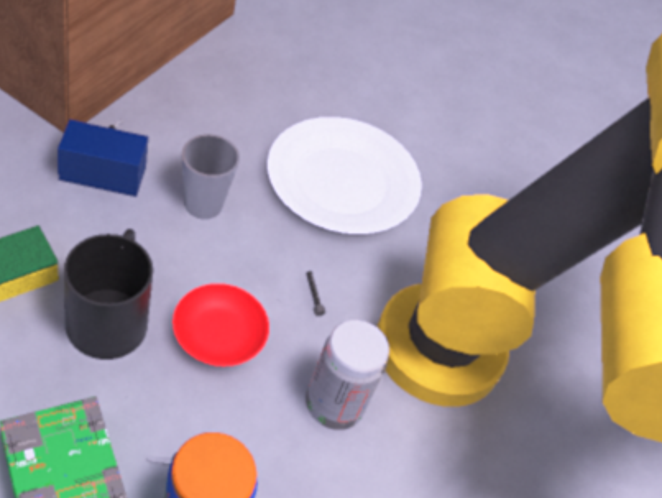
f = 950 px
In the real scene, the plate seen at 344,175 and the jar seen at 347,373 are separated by 14.8 inches, point to point.
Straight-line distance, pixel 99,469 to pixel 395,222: 18.9 inches.
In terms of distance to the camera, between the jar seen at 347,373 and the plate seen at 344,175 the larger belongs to the plate.
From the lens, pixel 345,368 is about 36.2 inches away.
